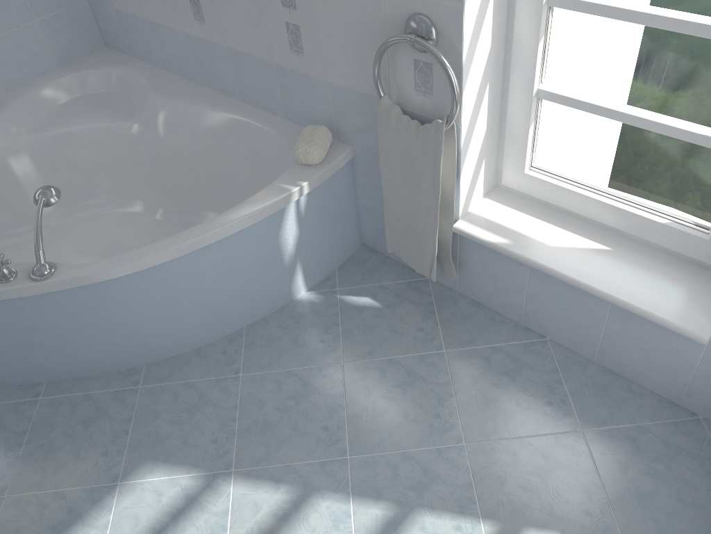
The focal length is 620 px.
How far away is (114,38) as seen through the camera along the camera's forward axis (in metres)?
2.78

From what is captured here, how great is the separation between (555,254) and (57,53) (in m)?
2.32

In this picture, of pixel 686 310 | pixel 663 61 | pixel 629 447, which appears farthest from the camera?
pixel 629 447

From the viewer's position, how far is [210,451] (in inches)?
71.4

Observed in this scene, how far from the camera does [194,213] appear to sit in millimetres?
2557

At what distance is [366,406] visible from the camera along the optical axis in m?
1.87

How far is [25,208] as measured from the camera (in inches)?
101

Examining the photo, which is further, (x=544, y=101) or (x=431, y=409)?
(x=431, y=409)

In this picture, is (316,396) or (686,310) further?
(316,396)

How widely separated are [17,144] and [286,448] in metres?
1.72

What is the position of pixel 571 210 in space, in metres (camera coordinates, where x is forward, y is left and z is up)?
(1.86, -0.65, 0.17)

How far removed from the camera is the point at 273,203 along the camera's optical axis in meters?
1.91

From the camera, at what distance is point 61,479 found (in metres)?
1.80

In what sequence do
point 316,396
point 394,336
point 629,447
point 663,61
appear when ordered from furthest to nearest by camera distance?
point 394,336 → point 316,396 → point 629,447 → point 663,61

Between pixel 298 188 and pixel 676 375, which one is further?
pixel 298 188

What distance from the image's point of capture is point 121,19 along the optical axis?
264 centimetres

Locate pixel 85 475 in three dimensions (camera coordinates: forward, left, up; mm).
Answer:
(1801, 791, -608)

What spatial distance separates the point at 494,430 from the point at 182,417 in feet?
3.11

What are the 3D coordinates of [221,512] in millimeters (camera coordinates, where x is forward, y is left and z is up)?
(1680, 365, -668)

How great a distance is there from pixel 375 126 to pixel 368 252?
1.87 feet

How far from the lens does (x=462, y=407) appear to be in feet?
6.02

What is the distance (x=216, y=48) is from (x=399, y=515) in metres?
1.72

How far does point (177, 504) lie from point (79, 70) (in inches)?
78.1
